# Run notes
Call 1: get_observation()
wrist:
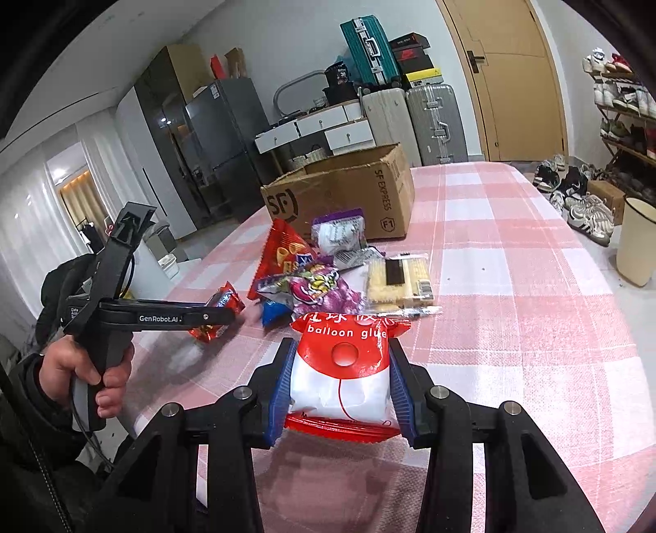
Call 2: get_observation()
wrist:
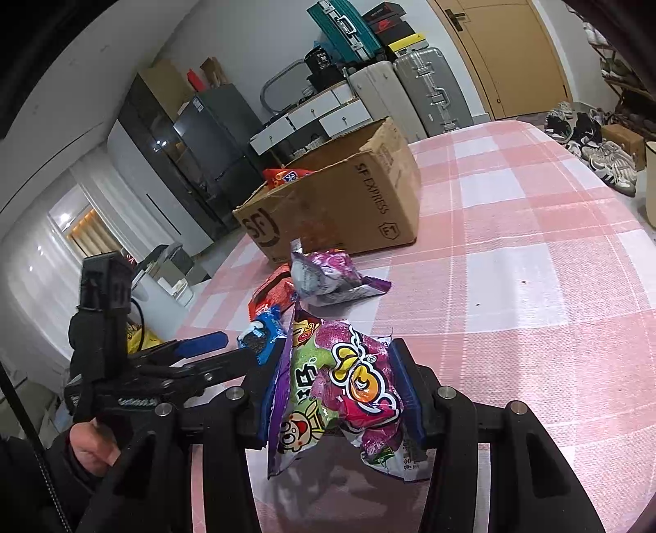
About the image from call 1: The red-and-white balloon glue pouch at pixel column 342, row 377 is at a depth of 98 mm.
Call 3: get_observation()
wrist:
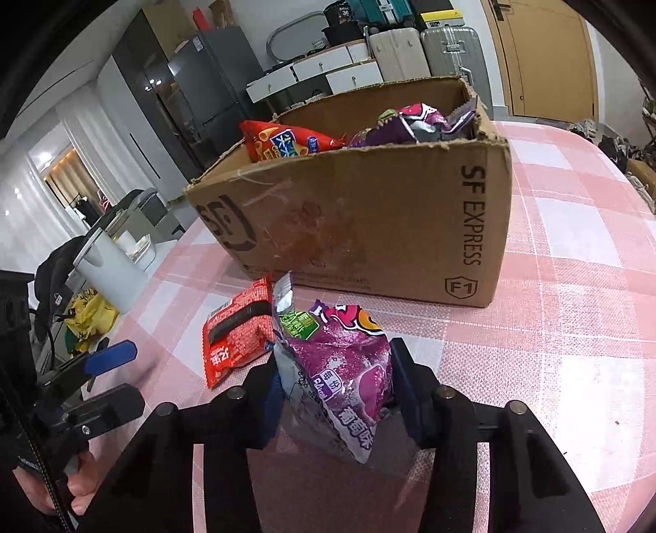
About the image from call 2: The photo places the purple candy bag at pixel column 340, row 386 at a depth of 95 mm.
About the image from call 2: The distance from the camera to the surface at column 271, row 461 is 76 mm.
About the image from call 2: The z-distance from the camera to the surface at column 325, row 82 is 1381 mm.
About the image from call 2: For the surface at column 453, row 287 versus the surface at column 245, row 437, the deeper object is the surface at column 453, row 287.
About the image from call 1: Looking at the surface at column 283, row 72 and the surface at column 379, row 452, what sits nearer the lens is the surface at column 379, row 452.
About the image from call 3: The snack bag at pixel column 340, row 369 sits 84 mm from the camera.
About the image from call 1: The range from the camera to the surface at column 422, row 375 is 85 mm.
